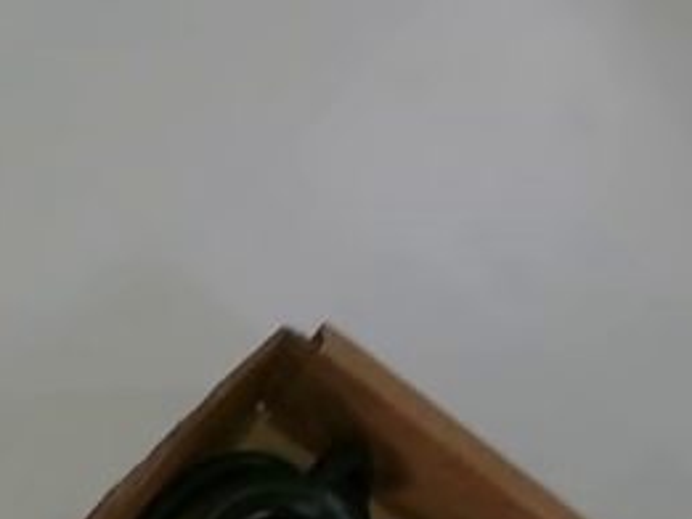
What distance separates pixel x=308, y=59 from the camera in m? No need to be exact. Leave out the unit. -> 0.33
What distance separates the box at pixel x=322, y=361 from the camera in m? No need to be exact. Leave out the unit. -> 0.24
What distance separates pixel x=406, y=83 from the camera in m? No need to be exact. Leave out the unit. -> 0.34
What distance separates pixel x=433, y=427 from the camera in m? No need to be exact. Leave out the unit. -> 0.23
What distance separates pixel x=1, y=284 from the camera in m? No need to be exact. Leave out the unit. -> 0.28
What distance separates pixel x=308, y=308 from the camera in m? No need to be exact. Leave out the unit. -> 0.29
Now find how far pixel x=19, y=485 is from the box at pixel x=322, y=361. Measure in m. No need to be exact. Leave out the unit. -> 0.08
Checking: how far is pixel x=19, y=485 from my camera right now in m? No need to be exact. Leave out the unit. -> 0.26
